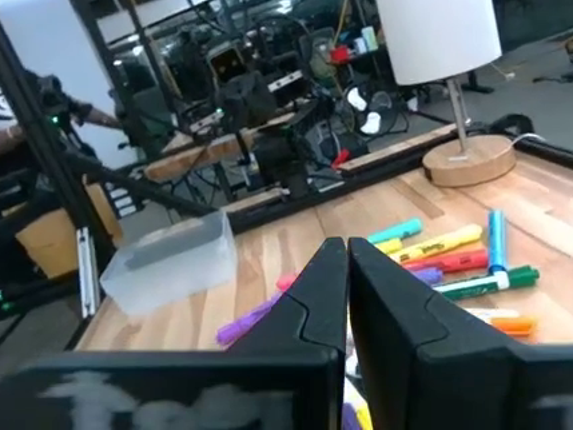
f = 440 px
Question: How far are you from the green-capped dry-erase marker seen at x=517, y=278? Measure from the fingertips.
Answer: 356 mm

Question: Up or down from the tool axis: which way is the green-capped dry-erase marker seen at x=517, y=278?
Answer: down

